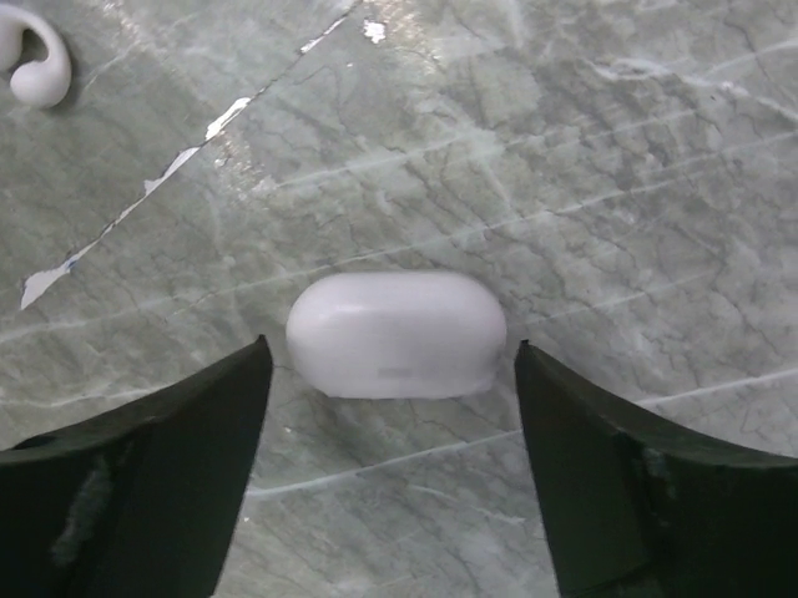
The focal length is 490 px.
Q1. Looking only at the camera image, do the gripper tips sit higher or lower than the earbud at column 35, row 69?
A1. lower

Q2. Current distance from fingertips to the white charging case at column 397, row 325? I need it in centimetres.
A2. 1.2

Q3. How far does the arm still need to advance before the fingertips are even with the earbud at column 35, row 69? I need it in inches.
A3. 2.3

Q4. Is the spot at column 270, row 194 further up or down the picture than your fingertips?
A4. up

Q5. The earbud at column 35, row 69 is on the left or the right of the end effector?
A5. left

